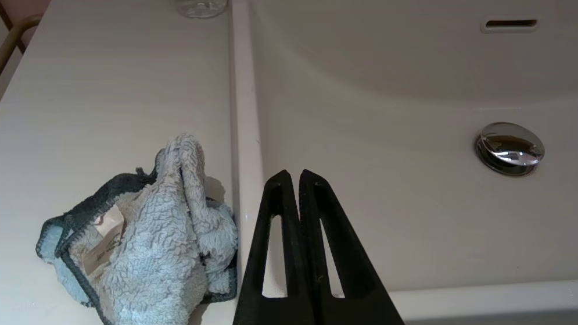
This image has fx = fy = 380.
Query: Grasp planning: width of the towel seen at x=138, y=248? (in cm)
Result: 11.5
